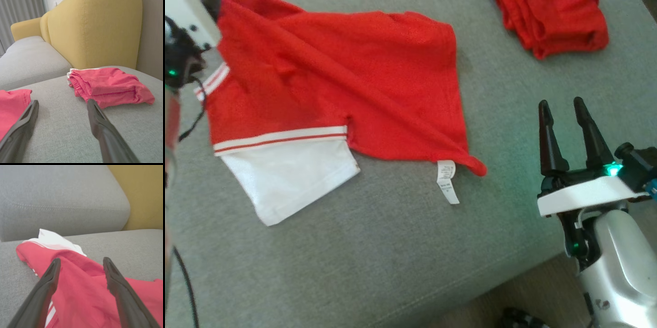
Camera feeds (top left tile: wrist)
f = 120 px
How much further from the camera does the spot at pixel (1, 68) appear to be than the seat at (61, 126)?
a: 12 cm
b: 24 cm
c: 46 cm
=> c
What's the camera's distance to the spot at pixel (110, 137)?
a: 4 cm
b: 7 cm
=> b
depth check: the spot at pixel (63, 121) vs the spot at pixel (105, 78), which is farther
a: the spot at pixel (63, 121)
b: the spot at pixel (105, 78)
=> b
From this vantage point, how far off is the spot at pixel (28, 16)?
a: 1047 cm
b: 479 cm
c: 708 cm
d: 324 cm
=> d
Quick sanity check: the spot at pixel (11, 5) more than 200 cm out from the camera?
a: Yes
b: No
=> a
What depth would a depth sensor at the camera report for the spot at pixel (7, 8)?
a: 298 cm
b: 195 cm
=> a
